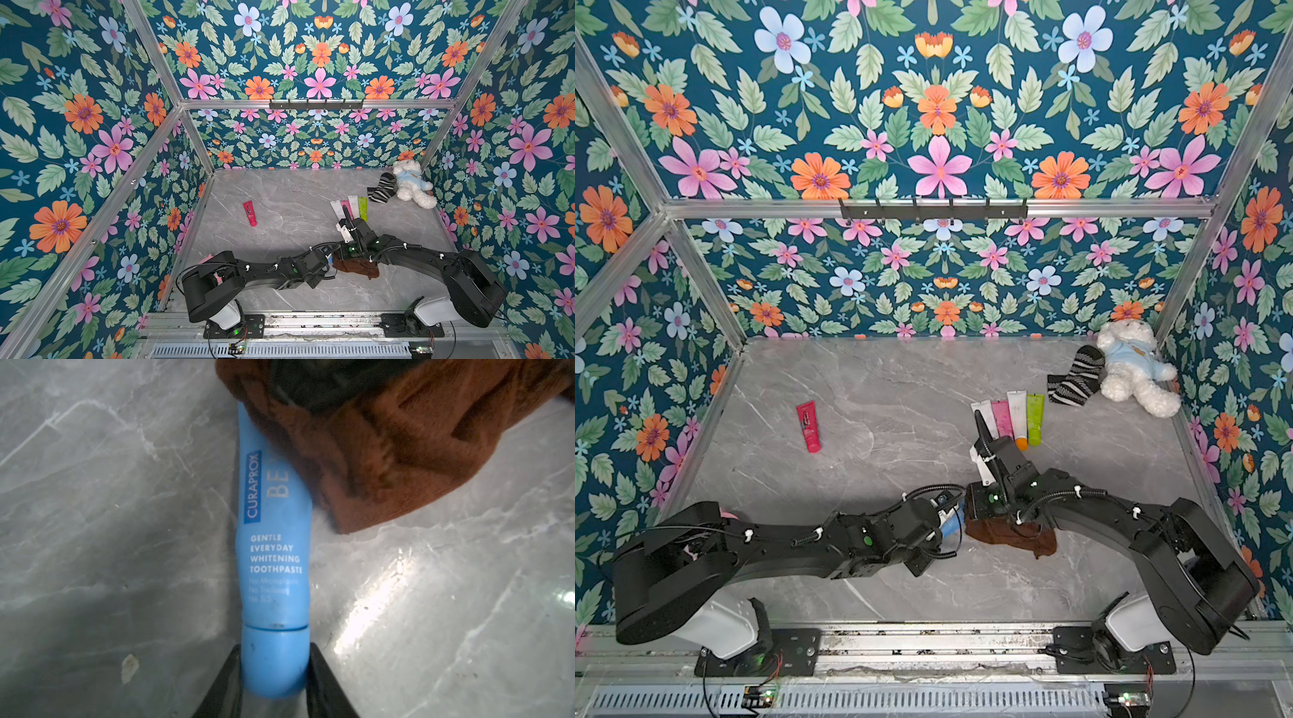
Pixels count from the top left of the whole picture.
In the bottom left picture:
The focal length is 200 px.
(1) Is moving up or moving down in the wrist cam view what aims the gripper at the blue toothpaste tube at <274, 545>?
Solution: up
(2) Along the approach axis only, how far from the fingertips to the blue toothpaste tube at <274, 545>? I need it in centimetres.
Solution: 1.1 cm
